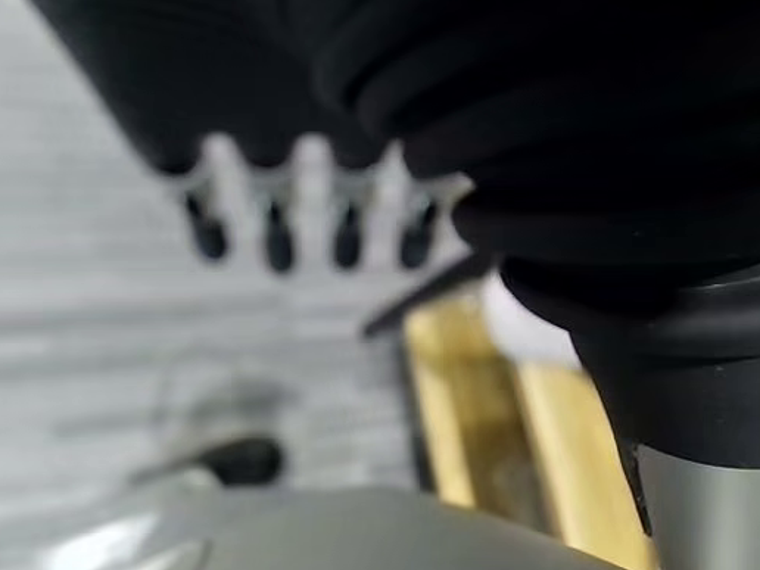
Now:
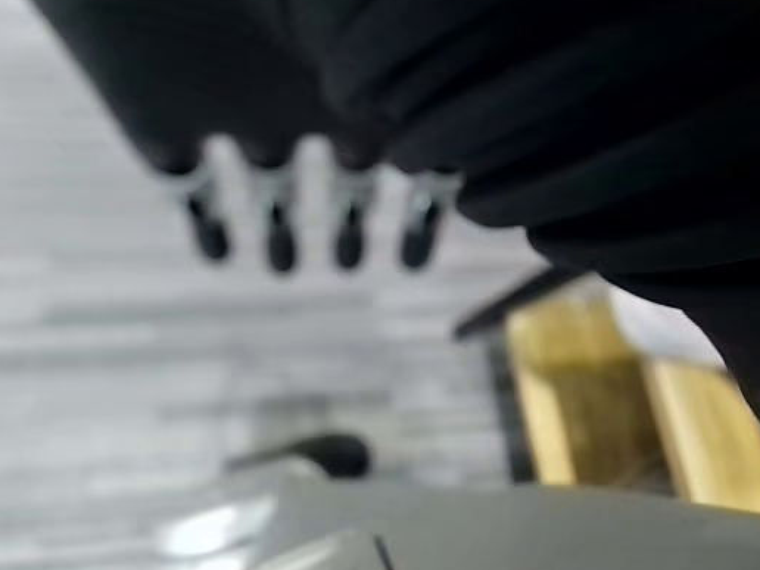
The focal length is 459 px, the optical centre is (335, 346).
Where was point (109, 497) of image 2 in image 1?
[1, 521]
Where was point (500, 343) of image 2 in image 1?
[400, 343]
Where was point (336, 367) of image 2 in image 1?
[246, 370]
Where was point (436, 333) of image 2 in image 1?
[346, 333]
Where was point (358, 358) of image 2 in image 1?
[269, 360]
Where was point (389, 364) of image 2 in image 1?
[300, 365]
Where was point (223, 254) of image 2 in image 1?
on the gripper
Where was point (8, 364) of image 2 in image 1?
out of view
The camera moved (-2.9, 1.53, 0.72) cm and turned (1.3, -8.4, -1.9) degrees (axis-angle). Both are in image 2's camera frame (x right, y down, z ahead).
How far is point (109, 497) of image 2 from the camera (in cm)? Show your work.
In image 1: (1, 521)
Lens distortion: small
Corrected for the turn = (1, 521) rotated by (-1.3, 8.4, 1.9) degrees = (87, 508)
Disparity in x = 87 - 109 = -22 px
Pixels from centre = 87 - 335 = -248 px
Depth = (focal length * move right - pixels from centre * move ahead) / disparity = (459 * (-2.9) - (-248) * 0.72) / (-22) = (-1331.1 - (-178.56)) / (-22) = -1152.54 / (-22) = 52.4 cm
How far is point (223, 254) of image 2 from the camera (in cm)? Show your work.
In image 1: it moves with the camera, so can't triangulate
Depth ≈ 15.6 cm
